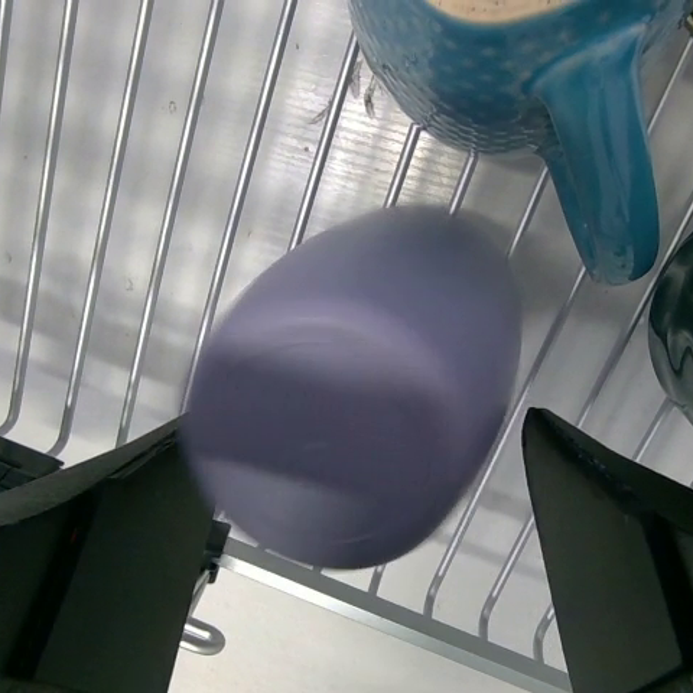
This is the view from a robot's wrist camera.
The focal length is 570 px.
Picture this frame reflected across its horizontal center line. On which side of the light-blue mug at pixel (516, 72), left or right, does the lavender tumbler at pixel (357, 390) land?
Left
To move the lavender tumbler at pixel (357, 390) onto the spot of the light-blue mug at pixel (516, 72) by the shortest path, which way does it go in the image, left or right?
Right
A curtain is raised over the photo from its bottom edge. Which of the light-blue mug at pixel (516, 72) or the lavender tumbler at pixel (357, 390) gets covered first?
The lavender tumbler
Which has less clearance from the photo's top edge, the light-blue mug at pixel (516, 72) or the lavender tumbler at pixel (357, 390)?
The light-blue mug
